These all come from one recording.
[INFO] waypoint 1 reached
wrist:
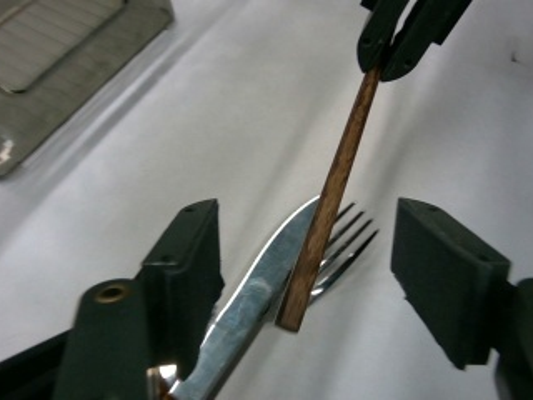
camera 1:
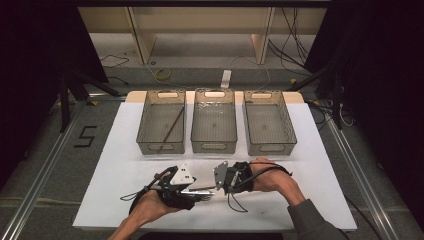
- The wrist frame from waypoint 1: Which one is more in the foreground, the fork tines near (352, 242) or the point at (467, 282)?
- The point at (467, 282) is closer to the camera.
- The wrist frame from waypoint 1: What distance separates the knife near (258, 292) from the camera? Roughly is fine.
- It's roughly 15 cm from the lens.
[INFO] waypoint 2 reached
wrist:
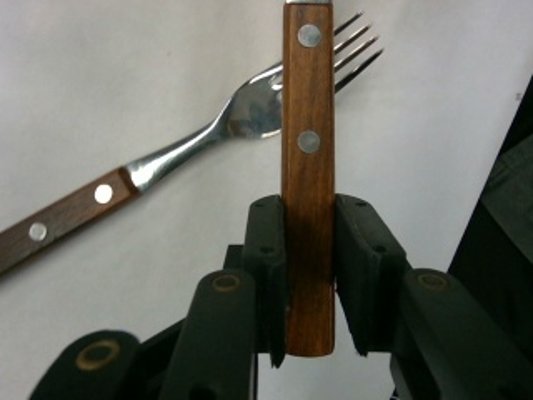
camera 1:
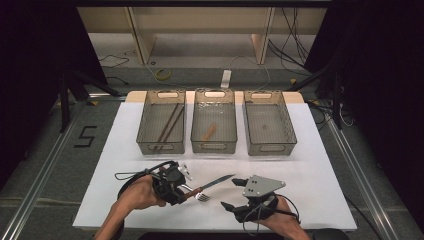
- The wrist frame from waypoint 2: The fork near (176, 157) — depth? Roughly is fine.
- I'd estimate 14 cm.
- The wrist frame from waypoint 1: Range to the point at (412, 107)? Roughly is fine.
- It's about 20 cm away.
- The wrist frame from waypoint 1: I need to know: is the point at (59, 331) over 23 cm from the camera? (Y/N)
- N
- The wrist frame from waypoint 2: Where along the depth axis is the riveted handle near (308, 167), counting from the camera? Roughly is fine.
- I'd estimate 9 cm.
